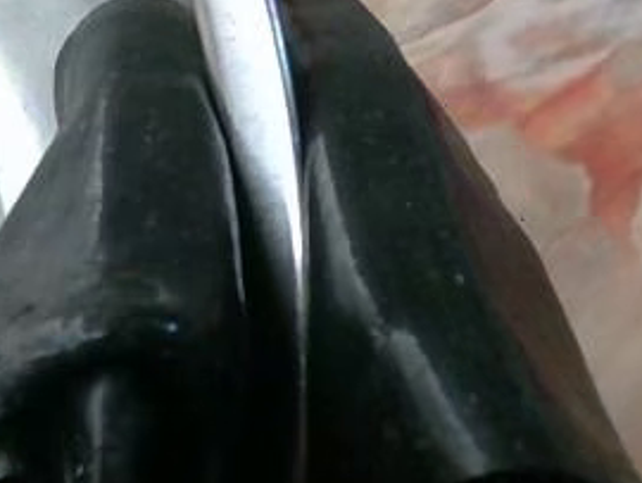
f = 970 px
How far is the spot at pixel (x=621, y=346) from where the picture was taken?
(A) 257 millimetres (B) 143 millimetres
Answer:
A
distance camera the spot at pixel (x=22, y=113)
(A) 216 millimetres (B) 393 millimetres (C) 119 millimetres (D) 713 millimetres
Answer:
C
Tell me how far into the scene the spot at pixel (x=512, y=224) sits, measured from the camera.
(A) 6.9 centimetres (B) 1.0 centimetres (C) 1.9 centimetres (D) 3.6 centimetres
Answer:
A
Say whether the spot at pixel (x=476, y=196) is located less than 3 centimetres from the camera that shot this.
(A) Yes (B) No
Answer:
B
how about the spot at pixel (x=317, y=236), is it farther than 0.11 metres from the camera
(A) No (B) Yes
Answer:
A
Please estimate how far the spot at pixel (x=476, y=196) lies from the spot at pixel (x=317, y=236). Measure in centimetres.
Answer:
1.2 centimetres
